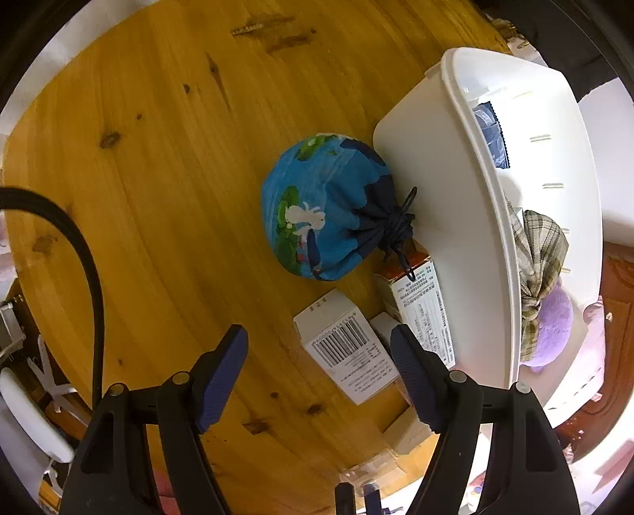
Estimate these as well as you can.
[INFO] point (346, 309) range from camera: 12.5 cm
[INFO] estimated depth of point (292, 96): 12.4 cm
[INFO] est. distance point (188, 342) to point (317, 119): 15.9 cm
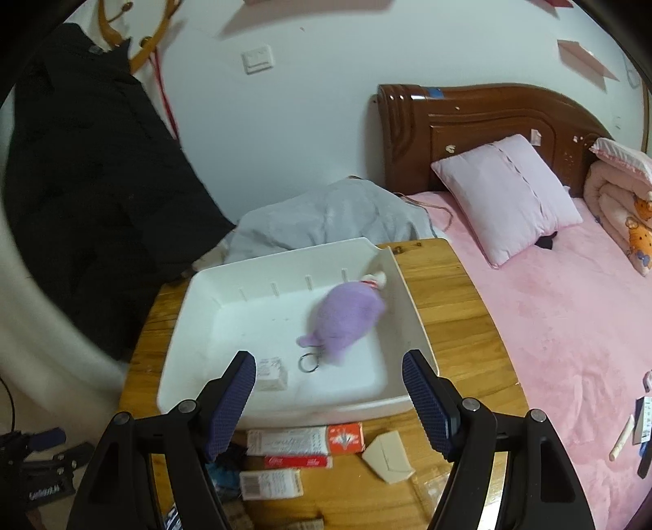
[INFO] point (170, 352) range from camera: 27.0 cm
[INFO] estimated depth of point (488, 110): 55.2 cm
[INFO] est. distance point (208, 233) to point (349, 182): 42.7 cm
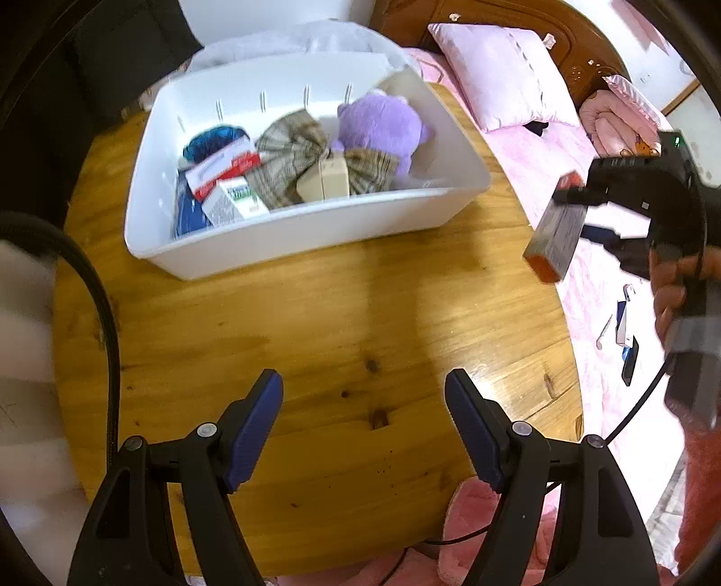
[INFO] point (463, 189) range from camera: 20.5 cm
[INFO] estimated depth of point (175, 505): 16.8 cm
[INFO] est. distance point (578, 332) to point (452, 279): 43.2 cm
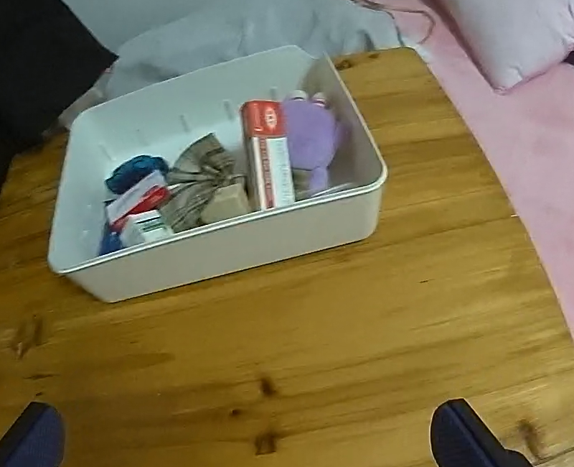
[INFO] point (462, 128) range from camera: 49.3 cm
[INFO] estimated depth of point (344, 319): 38.5 cm
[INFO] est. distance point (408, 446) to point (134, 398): 24.8 cm
